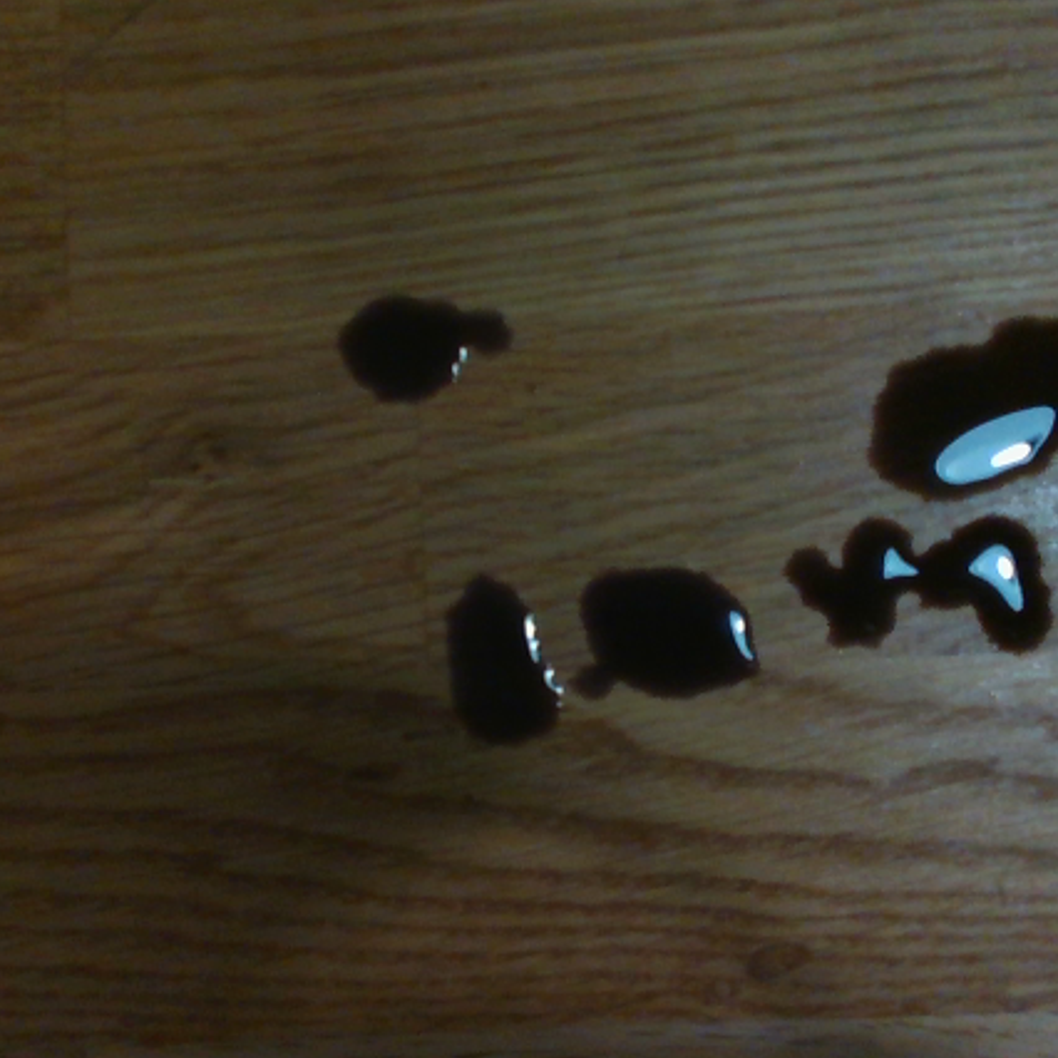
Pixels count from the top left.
Where along the depth axis is the spill located at (664, 627), counting from the camera? Roughly is fine.
Answer: 0.22 meters
I'm wondering whether the spill located at (664, 627) is less wide than 0.01 meters.
Answer: no
